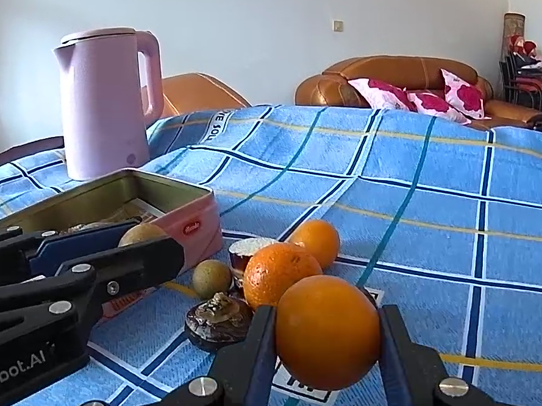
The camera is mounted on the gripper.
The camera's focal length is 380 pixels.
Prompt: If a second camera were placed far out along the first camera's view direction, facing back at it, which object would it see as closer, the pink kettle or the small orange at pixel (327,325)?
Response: the pink kettle

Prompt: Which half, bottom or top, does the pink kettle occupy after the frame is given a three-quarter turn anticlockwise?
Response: top

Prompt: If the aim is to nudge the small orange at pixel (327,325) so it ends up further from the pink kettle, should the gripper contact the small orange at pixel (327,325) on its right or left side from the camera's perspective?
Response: left

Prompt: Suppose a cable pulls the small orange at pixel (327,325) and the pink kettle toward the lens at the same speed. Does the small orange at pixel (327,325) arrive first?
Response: yes

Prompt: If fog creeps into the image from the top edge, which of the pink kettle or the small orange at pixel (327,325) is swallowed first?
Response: the pink kettle

